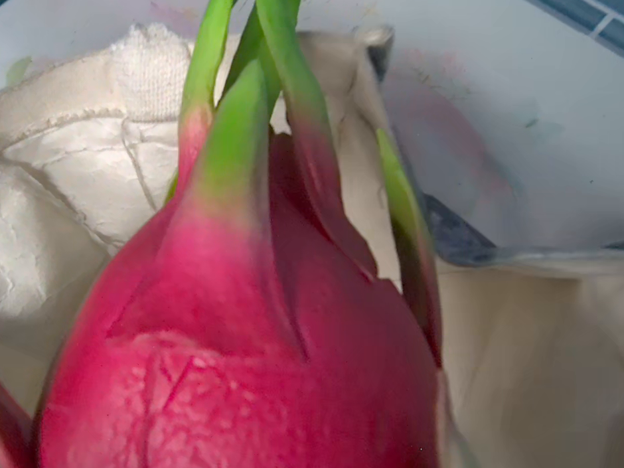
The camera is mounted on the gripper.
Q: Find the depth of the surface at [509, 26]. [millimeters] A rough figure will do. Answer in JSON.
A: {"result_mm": 509}
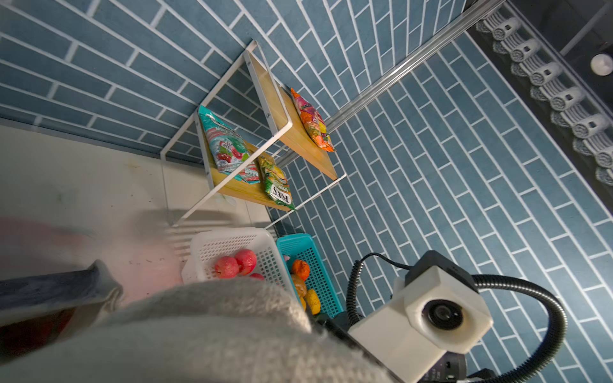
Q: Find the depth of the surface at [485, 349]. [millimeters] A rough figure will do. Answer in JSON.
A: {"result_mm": 620}
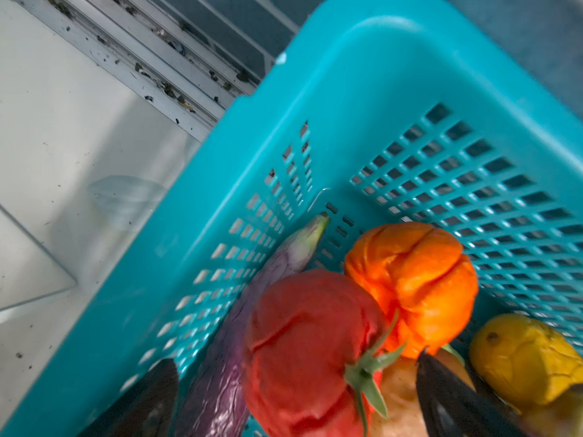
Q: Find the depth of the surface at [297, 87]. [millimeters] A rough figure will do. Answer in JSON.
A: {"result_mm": 76}
